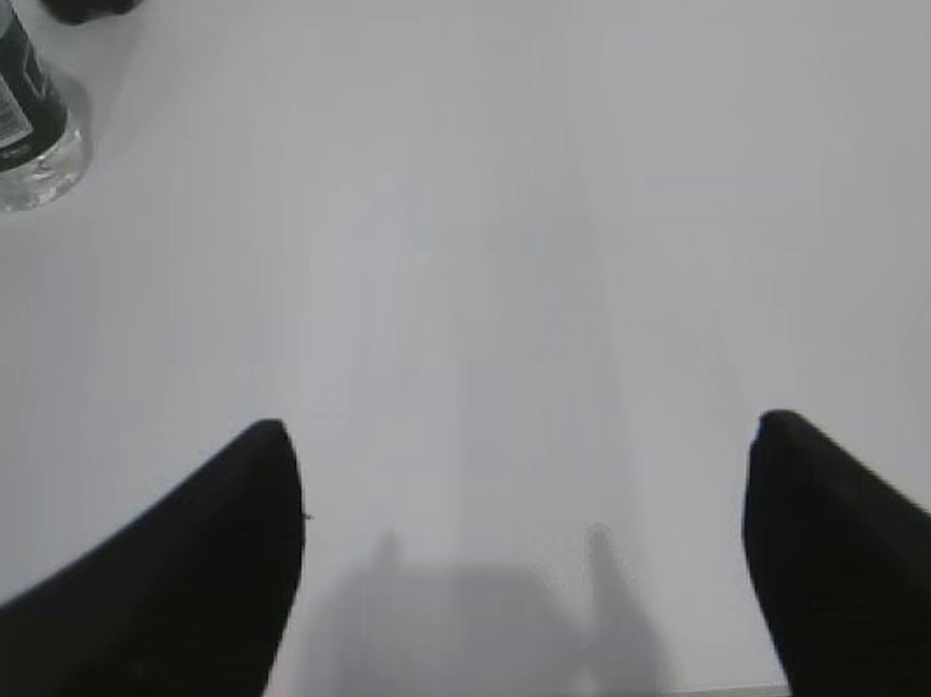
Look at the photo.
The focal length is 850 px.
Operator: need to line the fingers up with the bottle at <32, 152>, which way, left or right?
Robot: The answer is left.
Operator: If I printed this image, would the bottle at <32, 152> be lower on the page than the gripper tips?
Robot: No.
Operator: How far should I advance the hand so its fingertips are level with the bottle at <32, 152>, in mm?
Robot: Around 246 millimetres forward.
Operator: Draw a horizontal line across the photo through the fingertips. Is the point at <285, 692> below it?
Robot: Yes.
